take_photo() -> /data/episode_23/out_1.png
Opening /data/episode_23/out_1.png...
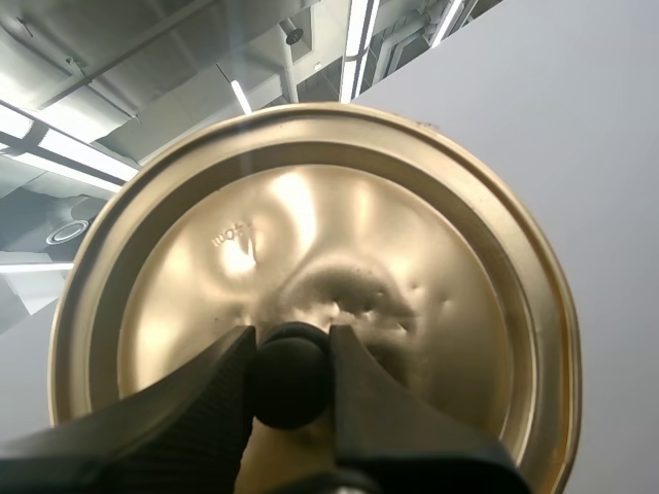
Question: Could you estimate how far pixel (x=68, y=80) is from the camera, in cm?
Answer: 144.7 cm

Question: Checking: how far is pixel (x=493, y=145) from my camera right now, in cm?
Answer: 45.8 cm

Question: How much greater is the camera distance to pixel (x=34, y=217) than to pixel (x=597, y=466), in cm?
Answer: 140.3 cm

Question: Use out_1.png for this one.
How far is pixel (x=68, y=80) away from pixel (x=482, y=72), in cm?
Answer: 155.6 cm

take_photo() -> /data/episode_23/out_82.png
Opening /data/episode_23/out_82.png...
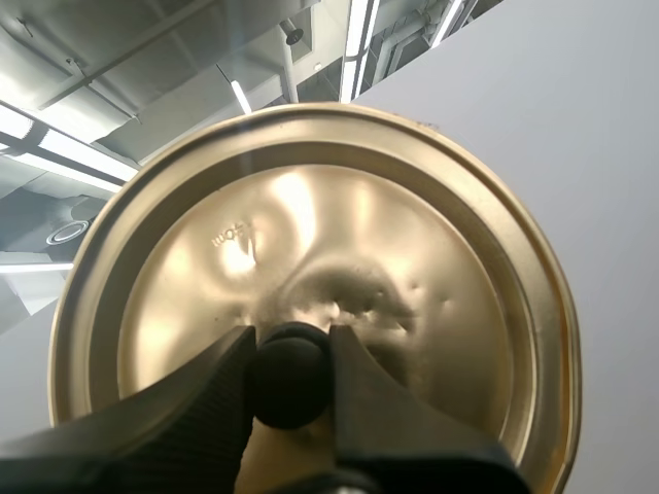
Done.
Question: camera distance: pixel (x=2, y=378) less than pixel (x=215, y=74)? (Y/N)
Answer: Y

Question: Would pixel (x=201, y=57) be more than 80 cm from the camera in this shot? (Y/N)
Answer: Y

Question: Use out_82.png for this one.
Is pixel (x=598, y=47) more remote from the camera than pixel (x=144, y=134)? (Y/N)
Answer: N

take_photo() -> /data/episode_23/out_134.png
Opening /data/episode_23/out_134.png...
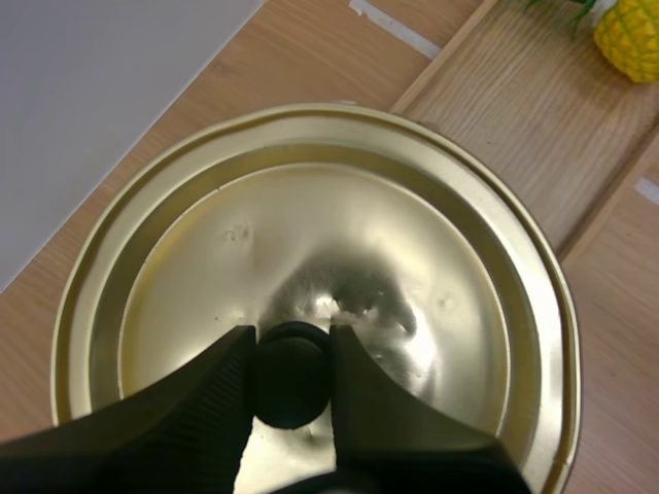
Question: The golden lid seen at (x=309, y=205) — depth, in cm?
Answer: 14.2 cm

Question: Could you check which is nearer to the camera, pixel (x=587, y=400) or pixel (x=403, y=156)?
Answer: Pixel (x=403, y=156)

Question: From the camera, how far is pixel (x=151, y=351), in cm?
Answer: 14.4 cm

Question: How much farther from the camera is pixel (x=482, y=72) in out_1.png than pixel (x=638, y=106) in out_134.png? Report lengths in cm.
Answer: 19.6 cm

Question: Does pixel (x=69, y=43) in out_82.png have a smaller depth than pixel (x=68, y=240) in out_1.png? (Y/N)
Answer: Y

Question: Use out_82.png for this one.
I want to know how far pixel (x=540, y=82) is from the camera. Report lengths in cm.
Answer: 47.6 cm

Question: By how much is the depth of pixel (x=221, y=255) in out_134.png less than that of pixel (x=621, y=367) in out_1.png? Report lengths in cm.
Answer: 25.1 cm

